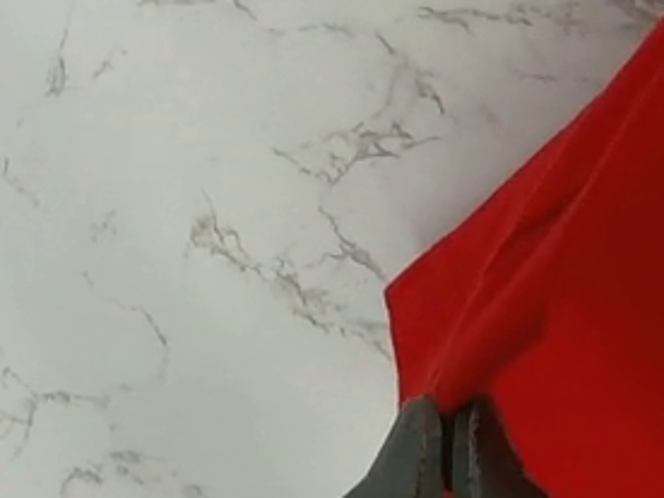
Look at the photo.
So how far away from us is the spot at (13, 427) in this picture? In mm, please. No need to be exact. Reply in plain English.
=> 346 mm.
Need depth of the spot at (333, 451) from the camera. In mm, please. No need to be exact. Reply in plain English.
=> Estimated at 282 mm.
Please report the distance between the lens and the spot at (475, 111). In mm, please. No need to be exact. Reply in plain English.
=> About 250 mm from the camera.
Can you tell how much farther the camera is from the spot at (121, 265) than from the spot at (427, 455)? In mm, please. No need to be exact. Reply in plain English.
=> 200 mm, approximately.
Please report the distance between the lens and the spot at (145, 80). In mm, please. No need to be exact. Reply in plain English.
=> 301 mm or so.
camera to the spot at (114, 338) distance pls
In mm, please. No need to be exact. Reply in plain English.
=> 318 mm from the camera.
